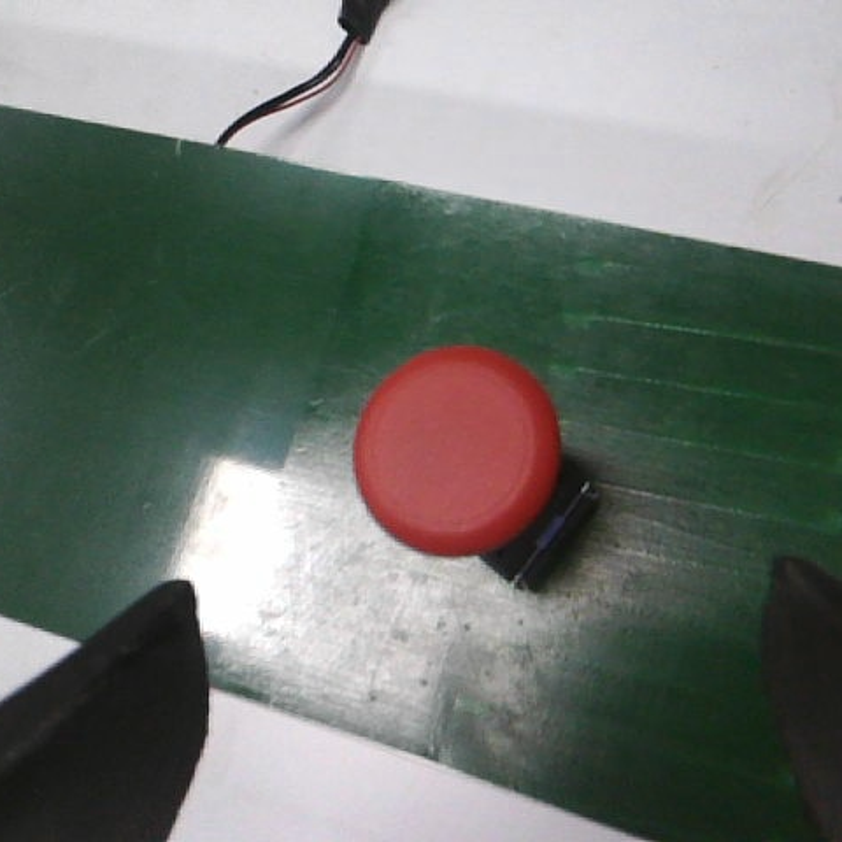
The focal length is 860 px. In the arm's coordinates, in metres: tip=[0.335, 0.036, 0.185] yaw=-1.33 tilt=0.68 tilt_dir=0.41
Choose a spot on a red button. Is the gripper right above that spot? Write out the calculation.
Red button: at (458, 448)
Spot straight below the gripper: (553, 657)
Error right in the picture ≈ -0.009 m
Error up in the picture ≈ 0.032 m
Picture right, in the arm's axes = (cos(yaw), sin(yaw)) = (cos(-1.33), sin(-1.33)) = (0.238, -0.971)
Picture up, in the arm's axes = (-sin(yaw), cos(yaw)) = (0.971, 0.238)
Move = error right · picture right + error up · picture up = -0.009 · (0.238, -0.971) + 0.032 · (0.971, 0.238) = (0.029, 0.016) m
New position = tip + move = (0.335, 0.036) + (0.029, 0.016) = (0.364, 0.052) m
Distance to move = √(0.029² + 0.016²) = 0.033 m
Lined up (within 0.02 m)? 0.033 ≥ 0.02, so no
